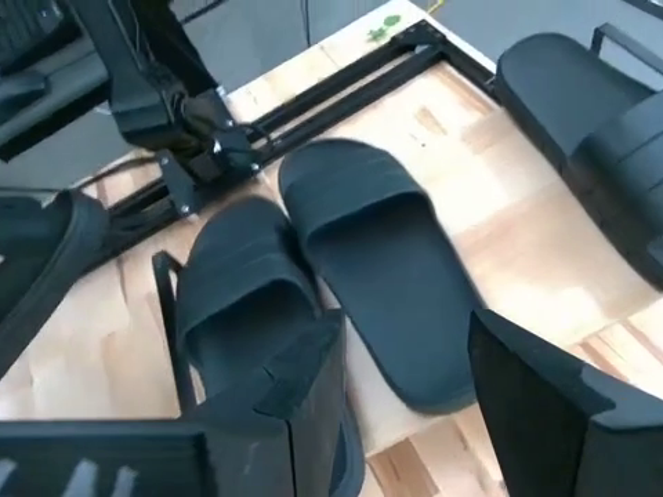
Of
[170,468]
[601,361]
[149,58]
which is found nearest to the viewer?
[170,468]

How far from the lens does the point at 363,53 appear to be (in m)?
0.69

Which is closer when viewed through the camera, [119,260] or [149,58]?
[149,58]

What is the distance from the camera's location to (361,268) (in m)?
0.30

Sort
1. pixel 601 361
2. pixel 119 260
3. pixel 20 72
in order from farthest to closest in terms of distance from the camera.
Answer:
pixel 20 72 → pixel 119 260 → pixel 601 361

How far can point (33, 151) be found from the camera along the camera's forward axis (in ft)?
2.78

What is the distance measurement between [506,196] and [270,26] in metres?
2.29

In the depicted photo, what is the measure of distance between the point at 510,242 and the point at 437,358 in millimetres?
104

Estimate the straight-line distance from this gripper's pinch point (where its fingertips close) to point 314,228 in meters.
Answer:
0.19

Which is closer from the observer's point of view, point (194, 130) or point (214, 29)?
point (194, 130)

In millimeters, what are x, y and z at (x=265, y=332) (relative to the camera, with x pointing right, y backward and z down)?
(-40, -287, 53)

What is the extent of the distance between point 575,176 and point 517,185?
0.04 metres

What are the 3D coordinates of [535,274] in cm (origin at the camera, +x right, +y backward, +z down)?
(13.6, -28.7, 1.7)

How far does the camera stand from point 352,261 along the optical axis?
30.0 centimetres

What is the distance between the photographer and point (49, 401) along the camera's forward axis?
0.54m

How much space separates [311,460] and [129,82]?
506mm

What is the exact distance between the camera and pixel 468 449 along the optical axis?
1.252 ft

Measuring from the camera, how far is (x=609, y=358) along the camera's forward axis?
0.38 metres

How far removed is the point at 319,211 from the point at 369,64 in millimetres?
436

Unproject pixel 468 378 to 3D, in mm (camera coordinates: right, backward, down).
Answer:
(78, -246, 74)

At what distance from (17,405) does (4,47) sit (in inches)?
24.47

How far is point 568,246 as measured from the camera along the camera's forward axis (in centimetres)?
28.9

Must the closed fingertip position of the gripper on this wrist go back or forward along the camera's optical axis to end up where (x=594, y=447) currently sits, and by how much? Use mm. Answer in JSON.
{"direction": "back", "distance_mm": 54}

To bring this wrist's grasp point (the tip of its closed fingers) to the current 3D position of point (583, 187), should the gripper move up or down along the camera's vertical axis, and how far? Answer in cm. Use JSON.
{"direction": "up", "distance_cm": 6.0}

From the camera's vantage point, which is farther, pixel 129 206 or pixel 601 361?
pixel 129 206

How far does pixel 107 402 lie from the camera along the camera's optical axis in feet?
1.69

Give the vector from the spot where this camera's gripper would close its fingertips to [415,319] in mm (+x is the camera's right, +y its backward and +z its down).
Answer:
(32, -165, 25)
